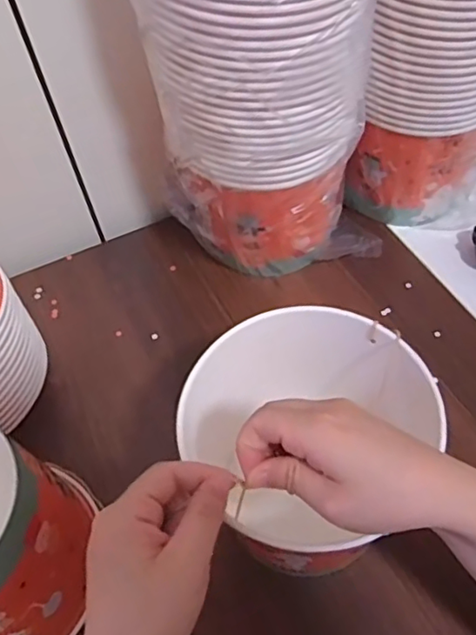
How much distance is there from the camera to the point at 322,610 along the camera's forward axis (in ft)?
1.354

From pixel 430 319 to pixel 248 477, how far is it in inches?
12.62

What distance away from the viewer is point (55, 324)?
0.590m

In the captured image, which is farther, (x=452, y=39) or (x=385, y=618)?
(x=452, y=39)

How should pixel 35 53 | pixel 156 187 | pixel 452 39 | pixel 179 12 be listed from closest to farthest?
1. pixel 179 12
2. pixel 452 39
3. pixel 35 53
4. pixel 156 187

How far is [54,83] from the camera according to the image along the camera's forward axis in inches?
20.60

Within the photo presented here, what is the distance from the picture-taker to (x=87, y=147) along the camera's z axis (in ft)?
1.916

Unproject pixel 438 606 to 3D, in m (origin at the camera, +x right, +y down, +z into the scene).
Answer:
(0.145, 0.209, 0.409)

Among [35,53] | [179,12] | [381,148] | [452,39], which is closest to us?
[179,12]

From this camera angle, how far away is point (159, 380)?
540 mm

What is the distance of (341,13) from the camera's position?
379 mm

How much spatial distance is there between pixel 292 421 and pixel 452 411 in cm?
26.7

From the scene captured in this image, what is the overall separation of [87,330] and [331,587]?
0.321 m

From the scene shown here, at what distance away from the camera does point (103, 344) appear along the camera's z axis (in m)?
0.569

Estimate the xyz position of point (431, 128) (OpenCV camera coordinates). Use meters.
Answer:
(0.176, -0.172, 0.520)

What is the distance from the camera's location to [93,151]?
0.591 meters

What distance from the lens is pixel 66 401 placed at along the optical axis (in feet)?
1.742

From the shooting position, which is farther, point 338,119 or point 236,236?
point 236,236

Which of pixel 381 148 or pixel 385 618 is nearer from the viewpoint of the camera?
pixel 385 618

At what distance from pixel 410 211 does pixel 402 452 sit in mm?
391

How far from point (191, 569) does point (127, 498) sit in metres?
0.045

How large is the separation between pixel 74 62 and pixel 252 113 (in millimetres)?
185

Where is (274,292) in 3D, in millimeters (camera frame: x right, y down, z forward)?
(38, -25, 593)
